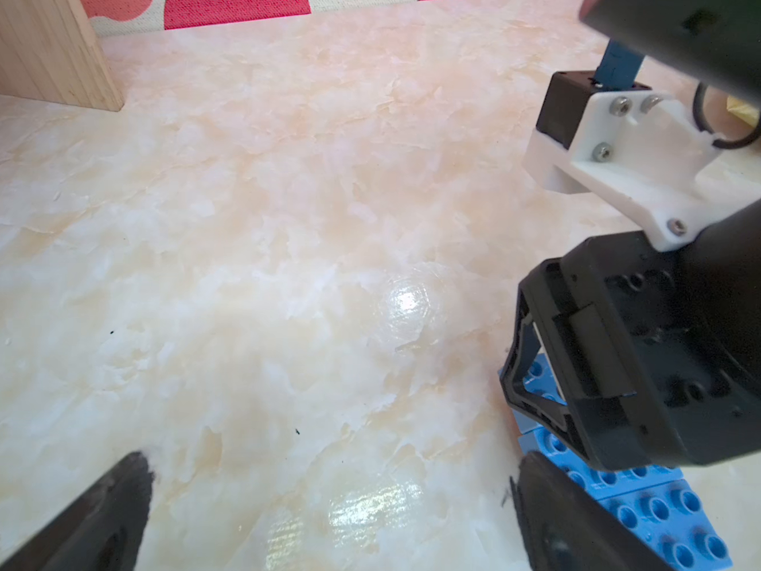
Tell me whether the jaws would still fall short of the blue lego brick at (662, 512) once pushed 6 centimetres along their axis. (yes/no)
no
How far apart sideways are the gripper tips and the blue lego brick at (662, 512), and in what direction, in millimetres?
right: 139
